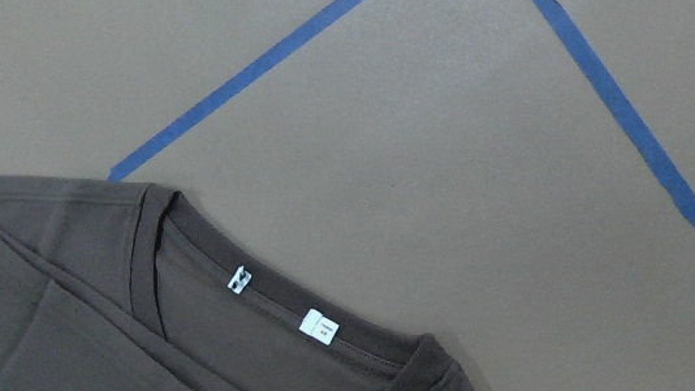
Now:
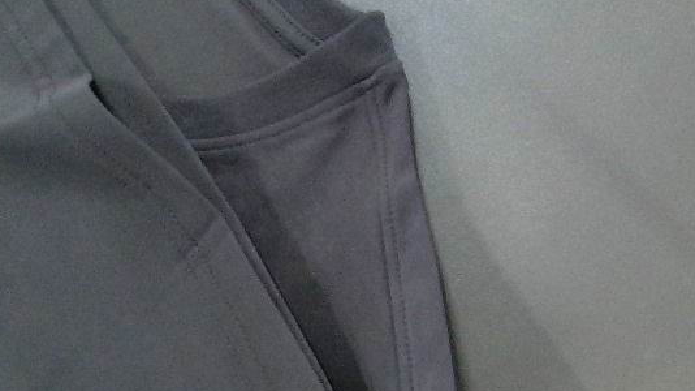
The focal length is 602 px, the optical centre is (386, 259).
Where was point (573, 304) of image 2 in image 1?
out of view
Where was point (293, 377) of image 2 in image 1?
out of view
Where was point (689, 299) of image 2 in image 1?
out of view
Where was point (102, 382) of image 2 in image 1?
out of view
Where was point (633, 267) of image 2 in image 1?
out of view
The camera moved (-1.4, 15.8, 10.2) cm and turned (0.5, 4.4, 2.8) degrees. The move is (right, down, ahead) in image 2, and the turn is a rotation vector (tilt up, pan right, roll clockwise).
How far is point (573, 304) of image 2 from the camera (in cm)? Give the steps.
Same point in image 1: out of view, so can't triangulate
Depth ≈ 19.2 cm
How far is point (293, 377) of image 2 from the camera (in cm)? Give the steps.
Same point in image 1: out of view, so can't triangulate
Depth ≈ 21.0 cm
